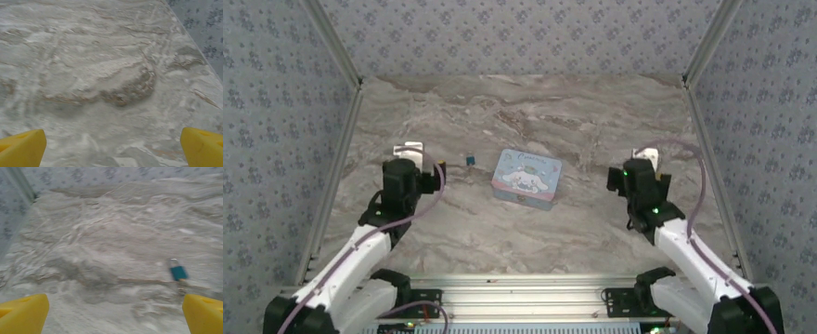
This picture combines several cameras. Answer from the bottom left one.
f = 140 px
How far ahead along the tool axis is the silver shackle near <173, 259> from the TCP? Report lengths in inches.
6.8
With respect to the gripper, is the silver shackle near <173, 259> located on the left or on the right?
right
